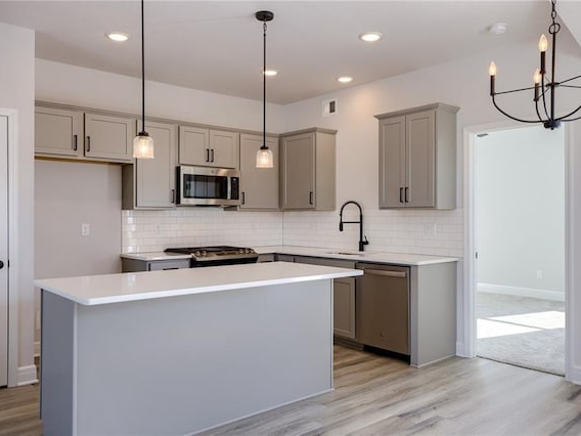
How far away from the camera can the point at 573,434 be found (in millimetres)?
2939

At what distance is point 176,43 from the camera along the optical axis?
13.9 feet

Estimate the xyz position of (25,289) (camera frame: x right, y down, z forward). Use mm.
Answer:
(-2043, 547, 3931)

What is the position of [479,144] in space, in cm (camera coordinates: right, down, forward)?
(308, -119, 819)

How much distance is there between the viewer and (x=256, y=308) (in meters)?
3.22

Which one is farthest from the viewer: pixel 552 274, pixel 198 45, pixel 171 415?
pixel 552 274

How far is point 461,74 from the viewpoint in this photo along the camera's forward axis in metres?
4.61

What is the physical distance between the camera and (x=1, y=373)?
3.82 metres

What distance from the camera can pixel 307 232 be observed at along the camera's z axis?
6.23 meters

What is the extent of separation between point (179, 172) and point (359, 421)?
315cm

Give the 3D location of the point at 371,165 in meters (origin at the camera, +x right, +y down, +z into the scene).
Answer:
(0.88, -0.57, 5.43)

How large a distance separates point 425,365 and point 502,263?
433 cm

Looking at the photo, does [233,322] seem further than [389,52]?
No

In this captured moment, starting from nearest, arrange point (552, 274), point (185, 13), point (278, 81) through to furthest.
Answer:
point (185, 13) → point (278, 81) → point (552, 274)

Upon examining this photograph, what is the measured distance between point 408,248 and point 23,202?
345 cm

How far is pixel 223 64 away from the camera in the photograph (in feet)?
15.8

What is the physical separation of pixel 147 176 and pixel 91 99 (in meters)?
0.92

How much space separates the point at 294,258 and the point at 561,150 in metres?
4.43

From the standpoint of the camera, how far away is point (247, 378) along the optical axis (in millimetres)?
3181

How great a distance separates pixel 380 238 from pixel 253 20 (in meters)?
2.62

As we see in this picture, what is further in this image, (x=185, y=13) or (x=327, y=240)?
(x=327, y=240)

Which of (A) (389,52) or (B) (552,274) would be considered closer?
(A) (389,52)

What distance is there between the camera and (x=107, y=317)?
8.68 feet
